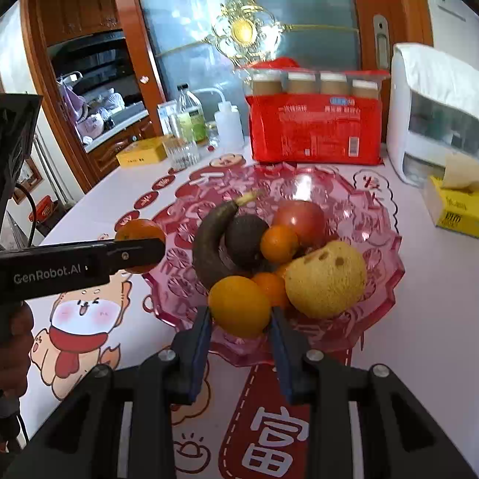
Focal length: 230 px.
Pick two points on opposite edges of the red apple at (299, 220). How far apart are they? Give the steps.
Real size: about 6.2 cm
Endpoints: (276, 211), (325, 231)
Size in the image = sqrt((325 - 276)^2 + (231 - 211)^2) = 53 px
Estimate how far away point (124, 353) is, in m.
0.230
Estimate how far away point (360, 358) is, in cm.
18.7
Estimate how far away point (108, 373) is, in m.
0.061
